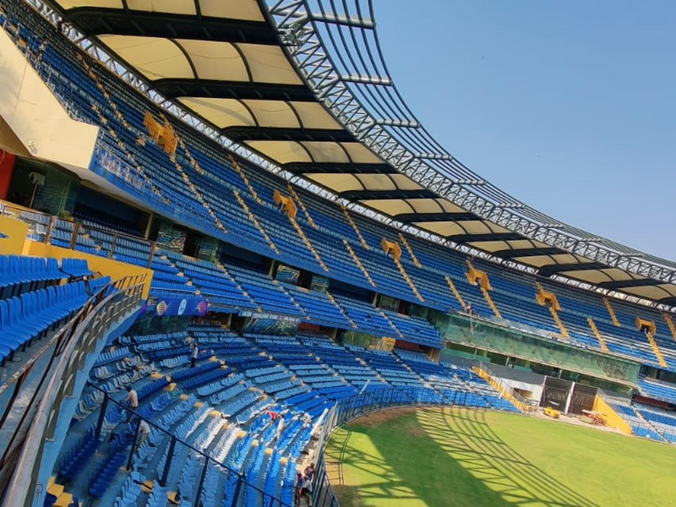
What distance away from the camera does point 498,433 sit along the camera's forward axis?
26.4 meters

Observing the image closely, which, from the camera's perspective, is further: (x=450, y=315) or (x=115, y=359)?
(x=450, y=315)

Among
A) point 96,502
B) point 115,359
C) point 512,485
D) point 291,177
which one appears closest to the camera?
point 96,502

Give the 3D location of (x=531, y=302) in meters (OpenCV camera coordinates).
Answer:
(12.33, 3.17, 40.80)

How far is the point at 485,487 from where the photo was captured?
1782 cm

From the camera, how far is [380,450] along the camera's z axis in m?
18.8

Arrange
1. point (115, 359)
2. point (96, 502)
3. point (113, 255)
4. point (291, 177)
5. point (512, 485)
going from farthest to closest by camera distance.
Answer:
point (291, 177) > point (512, 485) > point (113, 255) > point (115, 359) > point (96, 502)

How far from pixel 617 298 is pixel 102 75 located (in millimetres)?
36251

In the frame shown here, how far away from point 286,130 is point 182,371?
37.4 ft

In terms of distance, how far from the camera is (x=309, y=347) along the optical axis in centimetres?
2730

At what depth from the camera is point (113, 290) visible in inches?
414

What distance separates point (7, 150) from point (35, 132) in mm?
1301

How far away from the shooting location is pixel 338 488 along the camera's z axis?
47.9 ft

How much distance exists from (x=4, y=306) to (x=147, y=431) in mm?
5255

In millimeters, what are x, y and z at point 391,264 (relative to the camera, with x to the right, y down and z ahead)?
(3092, 616, 36810)

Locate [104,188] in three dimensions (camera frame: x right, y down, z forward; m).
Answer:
(-6.76, -1.87, 17.58)

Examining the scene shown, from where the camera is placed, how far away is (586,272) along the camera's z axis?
1550 inches

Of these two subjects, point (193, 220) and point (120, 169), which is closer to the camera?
point (120, 169)

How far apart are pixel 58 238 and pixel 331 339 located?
19.4 metres

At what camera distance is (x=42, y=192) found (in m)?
16.6

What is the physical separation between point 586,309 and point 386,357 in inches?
632

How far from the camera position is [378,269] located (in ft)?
115
